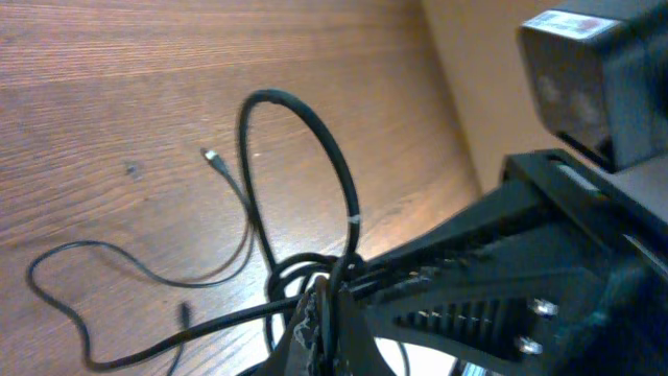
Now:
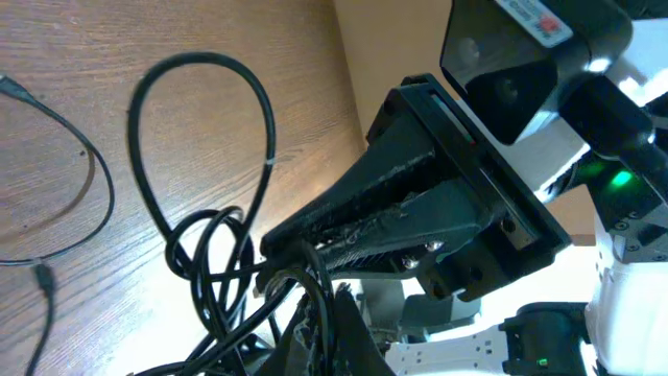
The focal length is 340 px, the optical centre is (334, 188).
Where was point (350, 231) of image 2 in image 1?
moved
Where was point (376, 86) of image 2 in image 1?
[489, 121]
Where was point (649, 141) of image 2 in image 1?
out of view
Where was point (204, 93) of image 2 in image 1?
[311, 159]
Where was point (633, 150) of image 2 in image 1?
moved
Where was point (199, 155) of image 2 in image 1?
[309, 219]
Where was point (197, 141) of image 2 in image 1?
[307, 206]
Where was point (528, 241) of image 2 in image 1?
moved
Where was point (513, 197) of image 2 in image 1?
moved
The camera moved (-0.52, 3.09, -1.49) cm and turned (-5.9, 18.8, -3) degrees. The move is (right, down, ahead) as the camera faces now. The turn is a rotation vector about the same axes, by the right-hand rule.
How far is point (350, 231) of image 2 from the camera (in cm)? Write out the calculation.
In image 1: it moved, so can't triangulate
Depth ≈ 12.8 cm
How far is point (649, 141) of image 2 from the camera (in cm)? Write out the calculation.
In image 1: out of view, so can't triangulate
Depth ≈ 9.2 cm
